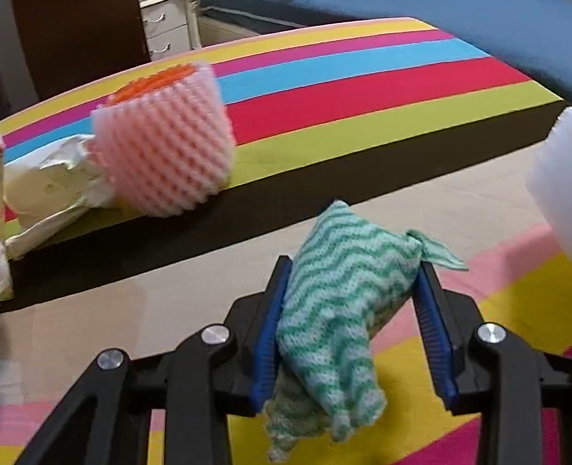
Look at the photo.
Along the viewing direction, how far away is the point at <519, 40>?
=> About 69.7cm
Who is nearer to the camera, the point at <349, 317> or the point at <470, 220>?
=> The point at <349, 317>
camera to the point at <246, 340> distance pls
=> About 8.2cm
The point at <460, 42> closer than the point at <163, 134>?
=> No
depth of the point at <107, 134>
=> About 17.4cm
